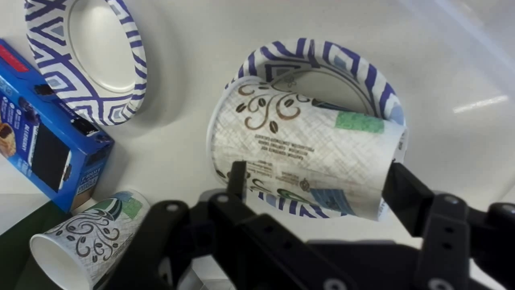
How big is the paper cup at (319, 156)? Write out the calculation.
True size ≈ 11.1 cm
Opposite edges: (211, 120), (385, 178)
Size in the image = sqrt((385 - 211)^2 + (178 - 120)^2) = 183 px
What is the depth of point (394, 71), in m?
0.217
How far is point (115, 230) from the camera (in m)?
0.350
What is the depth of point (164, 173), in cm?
36.7
